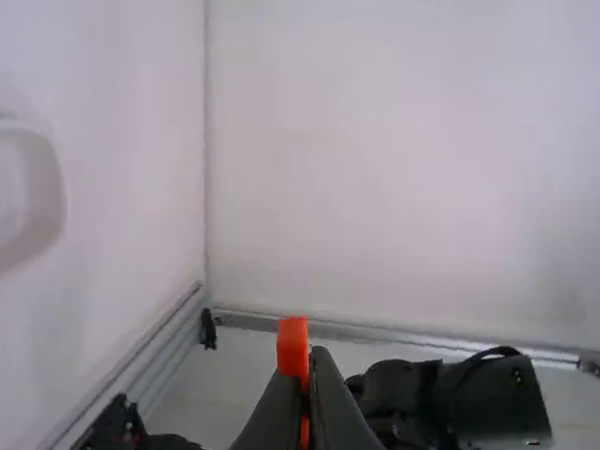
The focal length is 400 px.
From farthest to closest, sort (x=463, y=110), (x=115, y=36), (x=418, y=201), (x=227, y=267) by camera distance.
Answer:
(x=227, y=267) → (x=418, y=201) → (x=463, y=110) → (x=115, y=36)

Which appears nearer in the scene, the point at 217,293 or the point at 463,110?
the point at 463,110

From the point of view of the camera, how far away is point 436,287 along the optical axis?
3.163ft

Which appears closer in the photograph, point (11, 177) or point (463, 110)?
point (11, 177)

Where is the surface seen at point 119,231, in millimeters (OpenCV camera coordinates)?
(-286, 10, 625)

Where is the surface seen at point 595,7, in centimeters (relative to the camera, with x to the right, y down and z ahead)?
(58.6, -43.2, 77.1)

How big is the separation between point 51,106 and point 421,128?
0.701 m

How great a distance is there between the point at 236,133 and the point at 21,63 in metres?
0.543

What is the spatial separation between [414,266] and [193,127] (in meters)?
0.612

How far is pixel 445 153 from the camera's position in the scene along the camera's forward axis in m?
0.881

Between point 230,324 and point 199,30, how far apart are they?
0.698 metres

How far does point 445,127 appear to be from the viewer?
867 mm

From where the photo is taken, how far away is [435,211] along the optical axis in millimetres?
918

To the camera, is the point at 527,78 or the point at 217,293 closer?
the point at 527,78

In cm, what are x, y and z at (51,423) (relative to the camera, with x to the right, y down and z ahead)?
(-32.1, 25.7, 50.6)

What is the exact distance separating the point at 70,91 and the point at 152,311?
0.432m

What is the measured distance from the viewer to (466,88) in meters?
0.842

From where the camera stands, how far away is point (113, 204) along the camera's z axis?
0.602 metres

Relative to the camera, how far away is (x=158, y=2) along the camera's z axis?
0.680m

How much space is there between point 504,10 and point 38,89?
0.844m

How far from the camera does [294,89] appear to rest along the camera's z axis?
0.892m

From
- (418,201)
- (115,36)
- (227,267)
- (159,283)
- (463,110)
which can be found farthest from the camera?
(227,267)

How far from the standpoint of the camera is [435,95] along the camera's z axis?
0.854m
